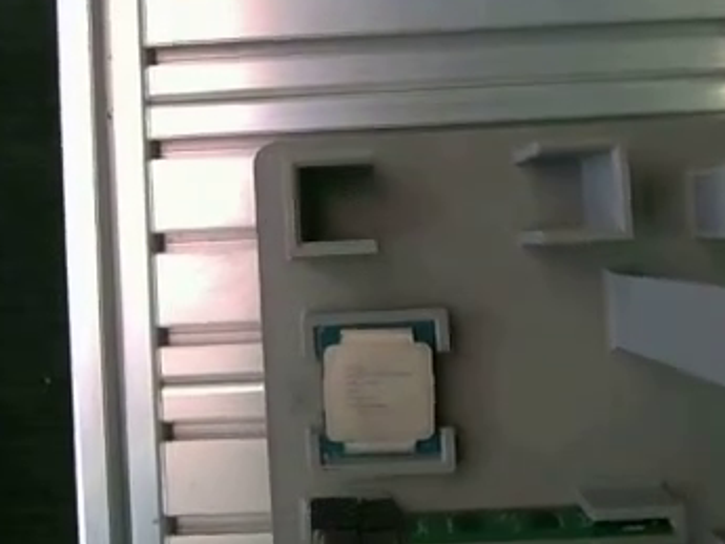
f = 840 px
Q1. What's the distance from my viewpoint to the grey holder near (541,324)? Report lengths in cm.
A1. About 35.1 cm.

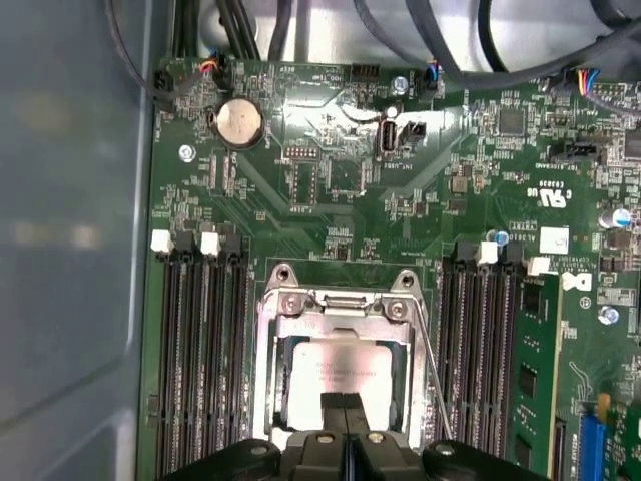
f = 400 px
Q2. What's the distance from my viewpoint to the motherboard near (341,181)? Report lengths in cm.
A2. About 18.0 cm.

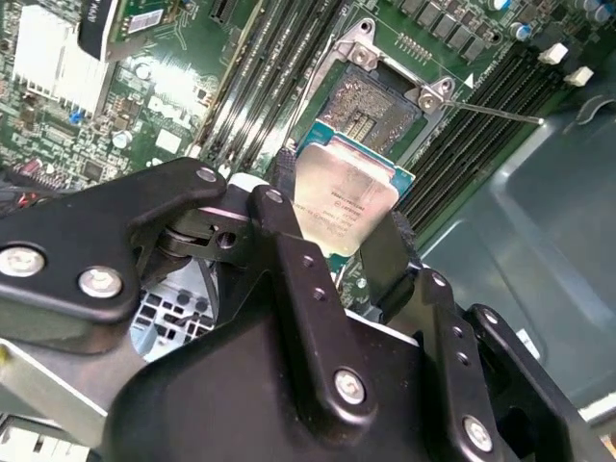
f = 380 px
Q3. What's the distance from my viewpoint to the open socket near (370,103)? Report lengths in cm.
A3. About 21.8 cm.

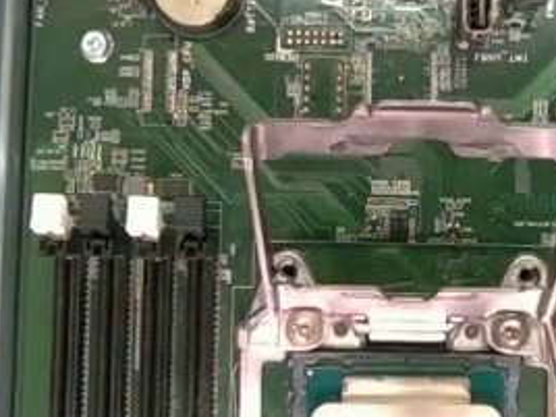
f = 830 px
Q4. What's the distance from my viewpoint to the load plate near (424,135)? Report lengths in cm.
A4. About 18.6 cm.

